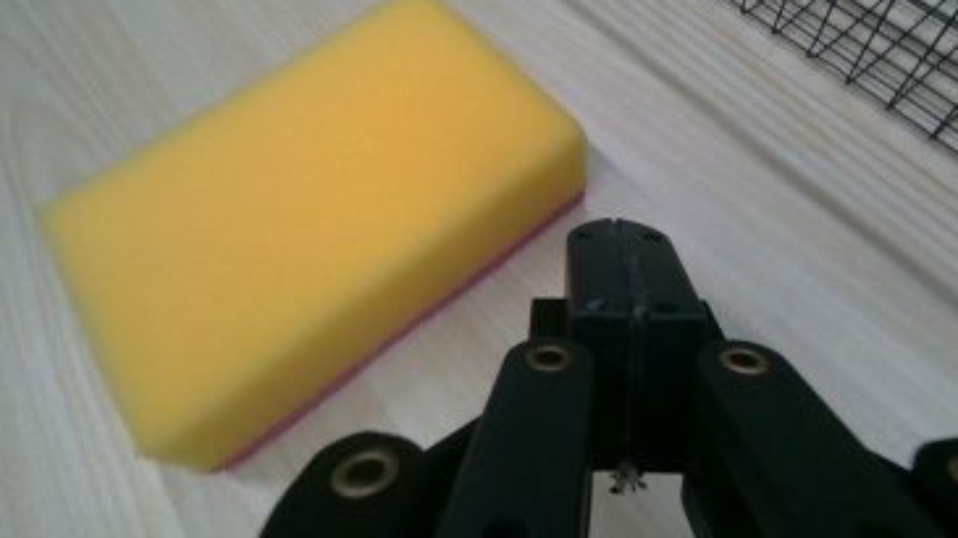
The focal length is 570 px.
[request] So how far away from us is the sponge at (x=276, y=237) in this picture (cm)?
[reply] 12.3 cm.
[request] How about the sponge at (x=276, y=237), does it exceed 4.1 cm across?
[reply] Yes.
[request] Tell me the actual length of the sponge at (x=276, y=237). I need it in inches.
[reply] 4.3 in.
